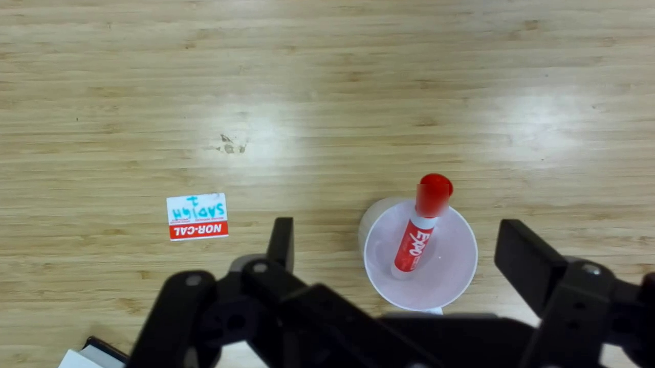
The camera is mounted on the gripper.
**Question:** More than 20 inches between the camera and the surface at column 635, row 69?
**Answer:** no

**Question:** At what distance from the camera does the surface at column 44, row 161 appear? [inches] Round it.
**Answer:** 13

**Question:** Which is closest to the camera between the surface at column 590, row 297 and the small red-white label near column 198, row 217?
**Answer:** surface at column 590, row 297

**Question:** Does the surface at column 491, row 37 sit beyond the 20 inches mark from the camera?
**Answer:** no

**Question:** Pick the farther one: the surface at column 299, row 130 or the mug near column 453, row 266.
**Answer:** surface at column 299, row 130

